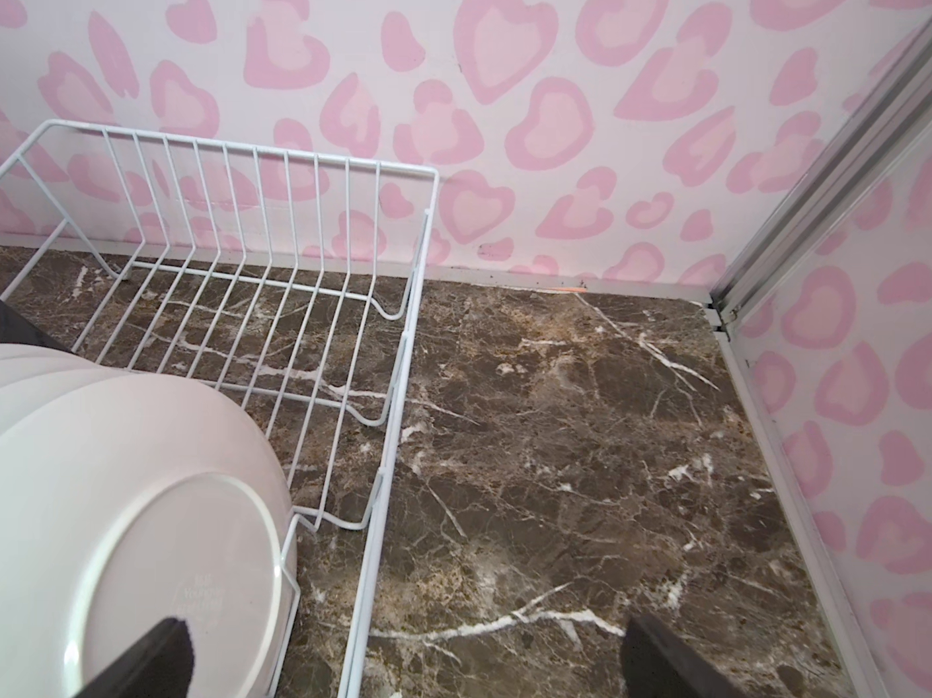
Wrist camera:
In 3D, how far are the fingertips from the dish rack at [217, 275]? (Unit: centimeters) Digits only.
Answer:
42.9
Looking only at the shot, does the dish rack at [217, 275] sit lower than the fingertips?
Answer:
no
